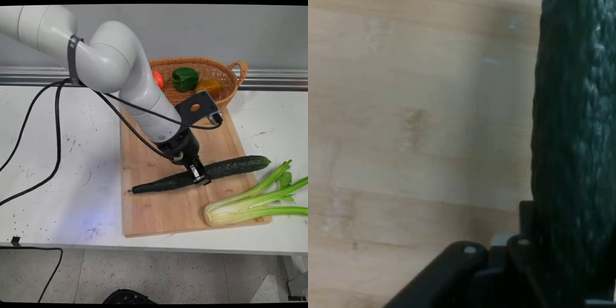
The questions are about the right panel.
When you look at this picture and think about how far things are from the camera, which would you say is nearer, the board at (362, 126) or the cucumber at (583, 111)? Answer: The cucumber
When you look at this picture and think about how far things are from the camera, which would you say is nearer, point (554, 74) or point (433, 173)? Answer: Point (554, 74)
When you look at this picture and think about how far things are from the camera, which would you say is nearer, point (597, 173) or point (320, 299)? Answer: Point (597, 173)
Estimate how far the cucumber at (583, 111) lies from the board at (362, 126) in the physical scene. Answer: Approximately 0.145 m
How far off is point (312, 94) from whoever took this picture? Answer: Approximately 0.256 m
